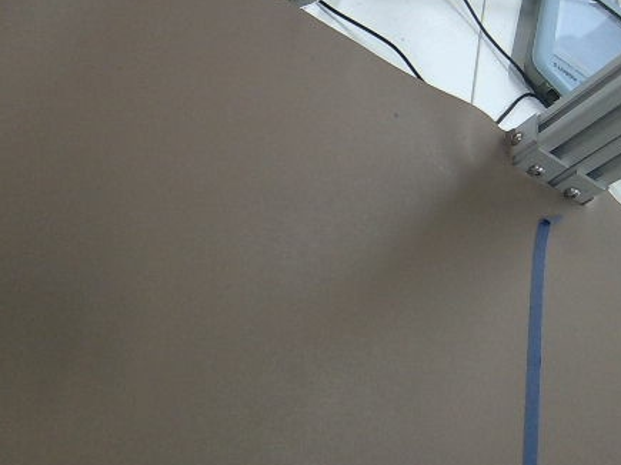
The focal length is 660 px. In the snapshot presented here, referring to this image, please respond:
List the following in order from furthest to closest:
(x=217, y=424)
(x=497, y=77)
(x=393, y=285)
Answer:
(x=497, y=77)
(x=393, y=285)
(x=217, y=424)

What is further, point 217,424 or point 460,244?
point 460,244

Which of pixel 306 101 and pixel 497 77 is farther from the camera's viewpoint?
pixel 497 77

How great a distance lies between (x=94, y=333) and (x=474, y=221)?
0.242 meters

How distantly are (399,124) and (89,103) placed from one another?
0.191m

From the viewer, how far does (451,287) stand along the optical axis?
381mm

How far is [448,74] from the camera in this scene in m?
0.647

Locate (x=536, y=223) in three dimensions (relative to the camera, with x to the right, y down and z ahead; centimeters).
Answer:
(14.7, -0.6, 44.0)

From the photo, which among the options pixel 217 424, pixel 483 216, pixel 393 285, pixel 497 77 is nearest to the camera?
pixel 217 424

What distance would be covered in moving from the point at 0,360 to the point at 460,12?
0.601 m

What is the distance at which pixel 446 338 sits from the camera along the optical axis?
362mm

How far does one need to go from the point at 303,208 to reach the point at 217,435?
5.07 inches

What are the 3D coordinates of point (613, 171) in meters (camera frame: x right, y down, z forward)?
(0.195, -0.039, 0.437)

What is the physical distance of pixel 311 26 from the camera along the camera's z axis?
0.420 meters

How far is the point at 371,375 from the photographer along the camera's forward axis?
328 millimetres

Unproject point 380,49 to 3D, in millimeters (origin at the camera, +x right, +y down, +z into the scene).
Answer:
(64, -168, 614)

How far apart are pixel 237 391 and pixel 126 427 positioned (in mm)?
51

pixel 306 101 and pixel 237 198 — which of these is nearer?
pixel 237 198

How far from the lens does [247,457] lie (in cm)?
28.0

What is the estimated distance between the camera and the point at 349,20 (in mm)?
606

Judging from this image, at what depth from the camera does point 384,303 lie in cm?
35.2

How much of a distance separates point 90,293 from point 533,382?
24.8 cm

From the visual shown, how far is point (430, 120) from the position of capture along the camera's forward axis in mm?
435
